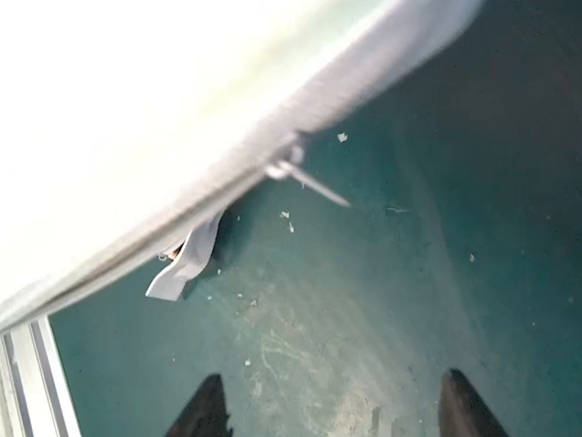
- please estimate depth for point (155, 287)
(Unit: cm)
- Estimated at 30.0 cm.
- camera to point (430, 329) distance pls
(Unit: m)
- Point (430, 329) sits about 0.235 m away.
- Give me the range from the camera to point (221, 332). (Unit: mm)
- That's 298 mm.
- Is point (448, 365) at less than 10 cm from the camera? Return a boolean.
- false
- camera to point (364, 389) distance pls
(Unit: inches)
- About 9.7 in.
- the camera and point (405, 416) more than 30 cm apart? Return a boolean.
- false
